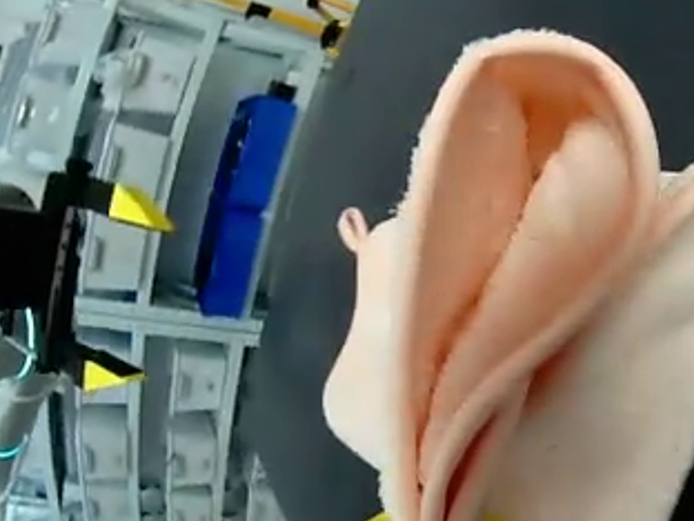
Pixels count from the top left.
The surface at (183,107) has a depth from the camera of 1.66 m.
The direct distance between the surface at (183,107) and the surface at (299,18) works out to 0.57 m.
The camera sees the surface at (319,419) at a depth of 0.45 m.
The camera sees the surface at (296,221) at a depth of 0.62 m.
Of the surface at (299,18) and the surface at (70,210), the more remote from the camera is the surface at (299,18).
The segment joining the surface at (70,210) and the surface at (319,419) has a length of 0.31 m.
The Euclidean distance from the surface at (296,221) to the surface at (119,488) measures 1.98 m.
